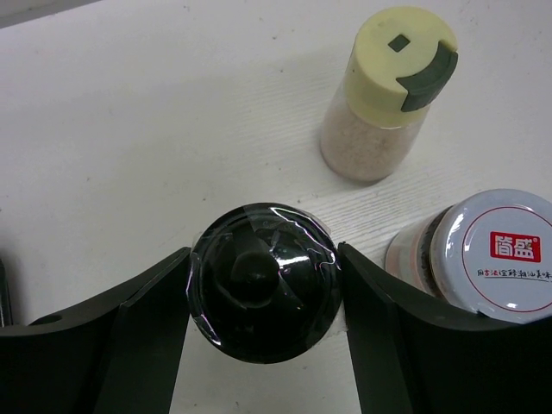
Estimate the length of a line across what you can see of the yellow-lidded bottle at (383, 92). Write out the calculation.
Physical size ≈ 4.5 cm
Edges: (346, 71), (424, 115)
Apparent size = √((424 − 346)² + (115 − 71)²) = 90 px
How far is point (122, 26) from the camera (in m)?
0.291
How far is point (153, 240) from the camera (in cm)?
24.7
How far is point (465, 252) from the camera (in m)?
0.142
